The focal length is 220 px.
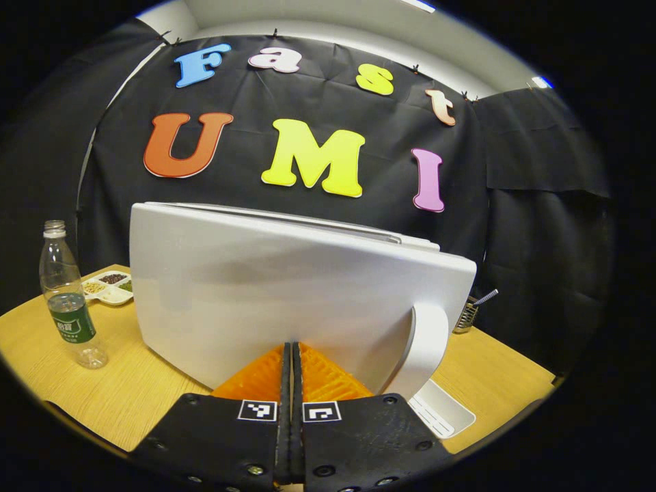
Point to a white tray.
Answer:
[443,410]

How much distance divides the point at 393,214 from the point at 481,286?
1.947 feet

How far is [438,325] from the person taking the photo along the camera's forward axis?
117mm

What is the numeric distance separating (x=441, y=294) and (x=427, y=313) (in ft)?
0.056

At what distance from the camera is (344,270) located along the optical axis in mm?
131

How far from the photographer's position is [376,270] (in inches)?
5.07

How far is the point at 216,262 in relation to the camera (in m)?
0.144

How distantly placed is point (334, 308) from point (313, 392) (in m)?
0.063

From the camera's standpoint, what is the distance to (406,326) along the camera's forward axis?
131mm

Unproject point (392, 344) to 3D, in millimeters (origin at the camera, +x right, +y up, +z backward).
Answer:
(47, -76, -133)

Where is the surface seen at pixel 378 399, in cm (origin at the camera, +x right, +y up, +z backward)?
(2.5, -7.4, -7.0)

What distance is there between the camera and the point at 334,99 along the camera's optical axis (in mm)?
660

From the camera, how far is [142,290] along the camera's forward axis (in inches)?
6.82

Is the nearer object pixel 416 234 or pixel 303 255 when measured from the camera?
pixel 303 255

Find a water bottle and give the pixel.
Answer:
(67,301)

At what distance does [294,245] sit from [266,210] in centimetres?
55.0

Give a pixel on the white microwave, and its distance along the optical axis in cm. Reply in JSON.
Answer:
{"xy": [301, 287], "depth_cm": 13.6}

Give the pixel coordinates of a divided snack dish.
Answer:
(110, 287)

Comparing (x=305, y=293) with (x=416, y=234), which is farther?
(x=416, y=234)

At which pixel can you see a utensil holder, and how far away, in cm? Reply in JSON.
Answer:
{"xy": [469, 315], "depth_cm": 44.1}

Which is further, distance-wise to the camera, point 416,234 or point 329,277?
point 416,234

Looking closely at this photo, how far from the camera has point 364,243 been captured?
0.130 m

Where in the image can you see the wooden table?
(117, 395)
